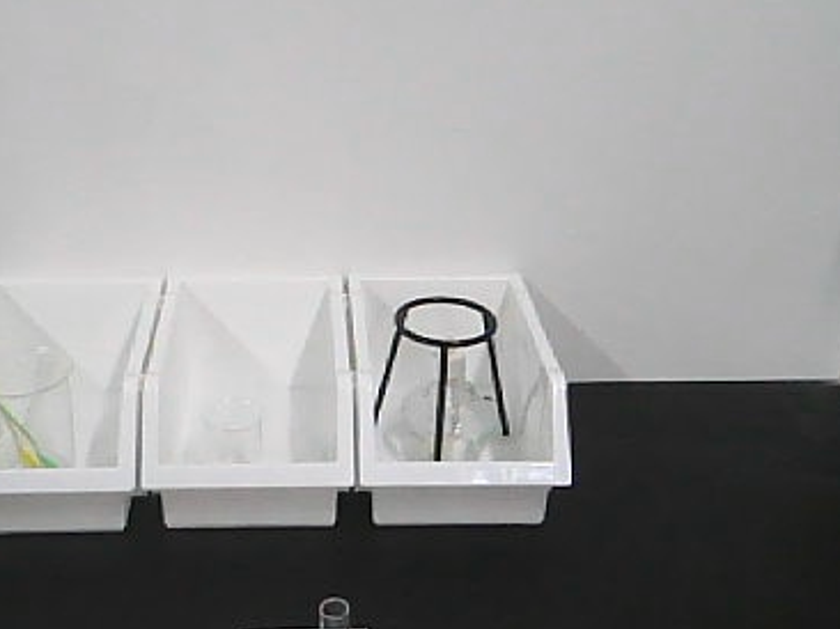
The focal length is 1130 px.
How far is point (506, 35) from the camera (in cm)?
91.9
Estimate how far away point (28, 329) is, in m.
0.998
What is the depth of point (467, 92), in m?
0.937
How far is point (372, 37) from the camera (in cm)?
91.7
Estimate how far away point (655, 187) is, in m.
0.971
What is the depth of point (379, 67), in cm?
92.4
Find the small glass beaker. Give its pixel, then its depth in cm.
(230, 425), 96.6 cm
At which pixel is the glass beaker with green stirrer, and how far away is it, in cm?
(33, 395), 100.3 cm
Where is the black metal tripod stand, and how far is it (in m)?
(485, 336), 0.996 m
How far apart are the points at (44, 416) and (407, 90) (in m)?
0.415
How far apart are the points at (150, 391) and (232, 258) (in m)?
0.198
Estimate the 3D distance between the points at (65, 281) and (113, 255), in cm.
4.7
